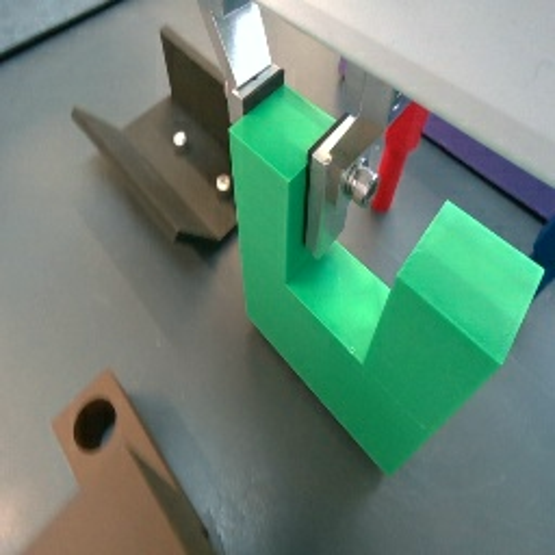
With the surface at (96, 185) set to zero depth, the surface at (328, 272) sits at -3.9 inches.
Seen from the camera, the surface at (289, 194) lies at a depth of 4.7 inches.
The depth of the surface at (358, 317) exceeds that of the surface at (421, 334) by 1.7 inches.
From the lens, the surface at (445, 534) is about 6.4 inches away.
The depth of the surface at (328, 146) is 4.6 inches.
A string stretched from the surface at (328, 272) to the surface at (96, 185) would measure 7.7 inches.
